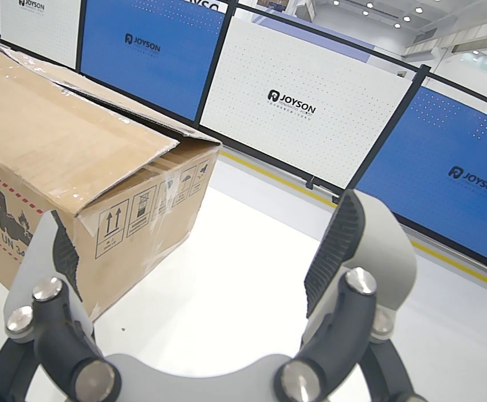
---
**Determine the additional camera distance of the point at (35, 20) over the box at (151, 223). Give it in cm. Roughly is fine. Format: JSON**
{"result_cm": 219}

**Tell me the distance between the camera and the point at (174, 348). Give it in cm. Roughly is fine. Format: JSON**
{"result_cm": 30}

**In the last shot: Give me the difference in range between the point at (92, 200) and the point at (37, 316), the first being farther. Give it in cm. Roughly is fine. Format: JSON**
{"result_cm": 12}

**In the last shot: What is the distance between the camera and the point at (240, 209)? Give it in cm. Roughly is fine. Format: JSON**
{"result_cm": 56}

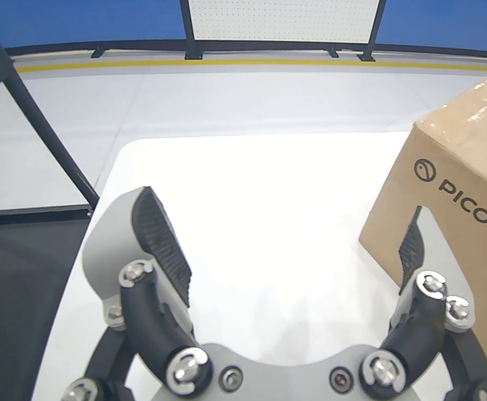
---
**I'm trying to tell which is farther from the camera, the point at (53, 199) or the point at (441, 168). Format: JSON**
{"result": "point at (53, 199)"}

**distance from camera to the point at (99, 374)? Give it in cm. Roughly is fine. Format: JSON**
{"result_cm": 8}

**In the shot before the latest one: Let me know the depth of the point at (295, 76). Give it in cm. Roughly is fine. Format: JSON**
{"result_cm": 230}

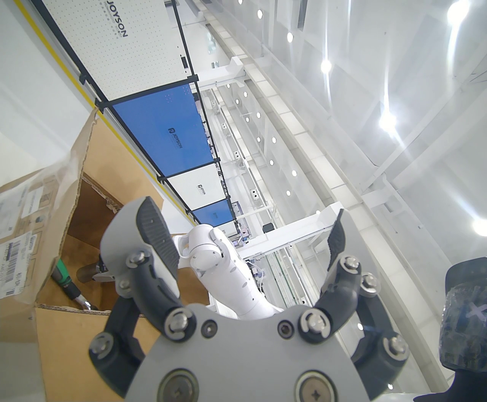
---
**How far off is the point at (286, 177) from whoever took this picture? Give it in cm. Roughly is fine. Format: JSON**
{"result_cm": 824}

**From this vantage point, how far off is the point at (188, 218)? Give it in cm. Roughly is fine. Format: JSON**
{"result_cm": 459}

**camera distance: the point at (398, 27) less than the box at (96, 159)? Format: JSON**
{"result": false}

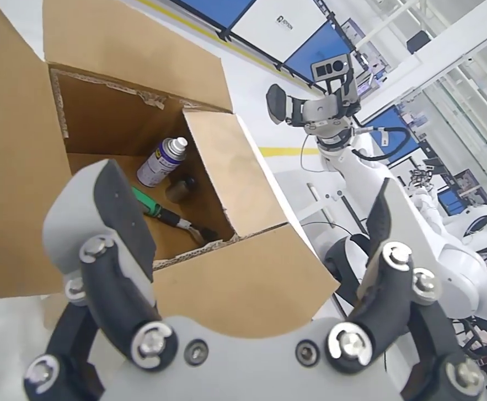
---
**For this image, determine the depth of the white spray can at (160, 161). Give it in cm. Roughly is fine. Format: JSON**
{"result_cm": 42}

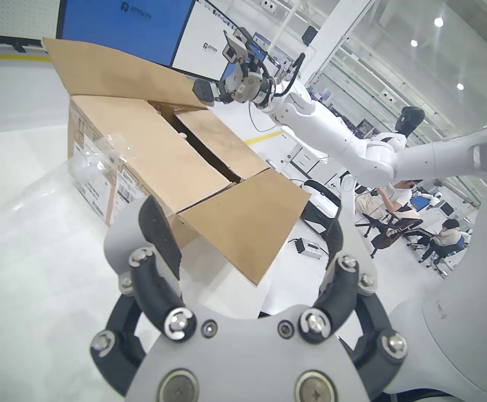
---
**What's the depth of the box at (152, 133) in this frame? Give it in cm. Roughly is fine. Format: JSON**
{"result_cm": 27}

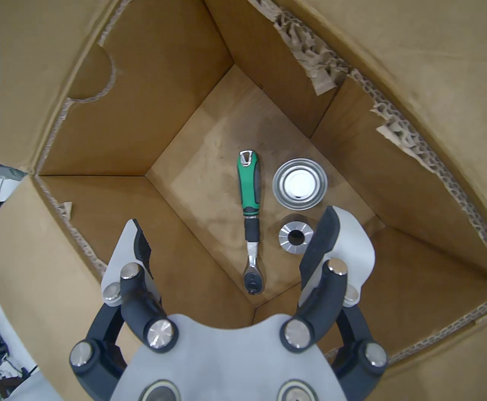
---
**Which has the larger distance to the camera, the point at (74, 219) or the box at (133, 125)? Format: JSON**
{"result": "box at (133, 125)"}

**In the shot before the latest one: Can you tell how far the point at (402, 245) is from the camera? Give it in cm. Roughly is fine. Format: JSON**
{"result_cm": 380}

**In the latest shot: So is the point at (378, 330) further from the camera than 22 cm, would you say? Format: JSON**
{"result": false}

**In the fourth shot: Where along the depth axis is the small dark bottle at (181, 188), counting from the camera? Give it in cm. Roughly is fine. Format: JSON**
{"result_cm": 47}

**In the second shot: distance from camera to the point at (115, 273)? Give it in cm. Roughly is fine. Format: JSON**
{"result_cm": 9}

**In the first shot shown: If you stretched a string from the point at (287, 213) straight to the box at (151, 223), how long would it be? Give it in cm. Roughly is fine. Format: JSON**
{"result_cm": 179}

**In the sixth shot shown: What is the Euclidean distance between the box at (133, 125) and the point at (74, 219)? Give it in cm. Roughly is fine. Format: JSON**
{"result_cm": 12}

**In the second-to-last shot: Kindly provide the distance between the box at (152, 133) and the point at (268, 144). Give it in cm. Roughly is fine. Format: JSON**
{"result_cm": 329}

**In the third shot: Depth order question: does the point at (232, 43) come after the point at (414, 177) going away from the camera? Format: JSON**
{"result": true}

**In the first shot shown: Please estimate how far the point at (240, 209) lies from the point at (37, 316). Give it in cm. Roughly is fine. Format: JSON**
{"result_cm": 49}

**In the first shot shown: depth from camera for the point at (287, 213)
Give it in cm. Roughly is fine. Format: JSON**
{"result_cm": 203}

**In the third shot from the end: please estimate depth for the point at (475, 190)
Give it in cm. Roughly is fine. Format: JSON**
{"result_cm": 539}

